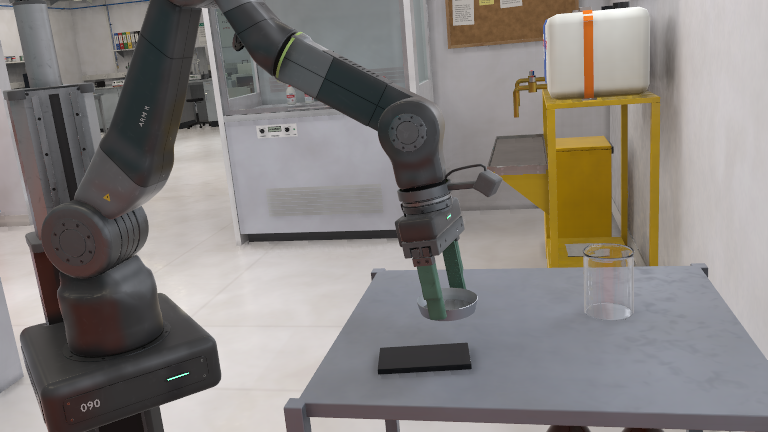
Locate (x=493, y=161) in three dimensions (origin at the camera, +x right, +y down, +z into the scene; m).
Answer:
(0.472, -0.235, 2.935)

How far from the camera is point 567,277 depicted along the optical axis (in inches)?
45.39

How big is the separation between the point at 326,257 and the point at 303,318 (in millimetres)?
978

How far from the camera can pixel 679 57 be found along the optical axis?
8.214 ft

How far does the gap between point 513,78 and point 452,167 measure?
0.779 metres

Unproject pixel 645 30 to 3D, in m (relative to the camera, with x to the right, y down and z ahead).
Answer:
(0.980, -0.695, 2.550)

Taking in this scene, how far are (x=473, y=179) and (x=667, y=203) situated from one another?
7.616ft

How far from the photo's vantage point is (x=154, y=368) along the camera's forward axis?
1031 millimetres

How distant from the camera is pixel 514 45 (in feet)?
15.642

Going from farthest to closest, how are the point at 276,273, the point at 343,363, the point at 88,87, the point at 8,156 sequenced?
the point at 8,156 → the point at 276,273 → the point at 88,87 → the point at 343,363

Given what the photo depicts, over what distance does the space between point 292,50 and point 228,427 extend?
1871mm

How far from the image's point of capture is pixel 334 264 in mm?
4155

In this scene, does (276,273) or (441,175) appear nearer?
(441,175)

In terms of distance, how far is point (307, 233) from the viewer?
15.463ft

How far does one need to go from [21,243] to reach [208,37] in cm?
239.7

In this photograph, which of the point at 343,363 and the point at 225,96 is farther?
the point at 225,96

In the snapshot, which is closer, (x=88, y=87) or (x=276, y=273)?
(x=88, y=87)

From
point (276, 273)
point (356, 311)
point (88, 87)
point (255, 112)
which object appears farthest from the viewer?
point (255, 112)

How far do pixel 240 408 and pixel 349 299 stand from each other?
1.102m

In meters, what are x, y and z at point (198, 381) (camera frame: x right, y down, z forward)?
(-0.292, 0.261, 1.073)

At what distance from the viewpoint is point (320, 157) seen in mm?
4477

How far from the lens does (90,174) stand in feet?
3.227

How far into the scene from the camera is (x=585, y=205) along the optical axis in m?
3.786
